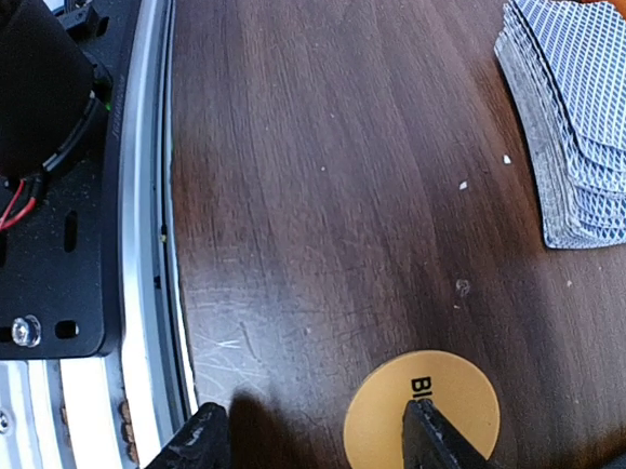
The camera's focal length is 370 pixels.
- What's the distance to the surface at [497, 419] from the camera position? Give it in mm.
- about 96 millimetres
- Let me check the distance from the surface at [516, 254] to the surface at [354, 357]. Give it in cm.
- about 6.3 centimetres
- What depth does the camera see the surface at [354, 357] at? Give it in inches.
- about 4.2 inches
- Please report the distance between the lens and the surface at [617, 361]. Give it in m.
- about 0.096 metres
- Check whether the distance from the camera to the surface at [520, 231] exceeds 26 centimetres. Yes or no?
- no
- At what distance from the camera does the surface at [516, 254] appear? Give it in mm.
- about 110 millimetres
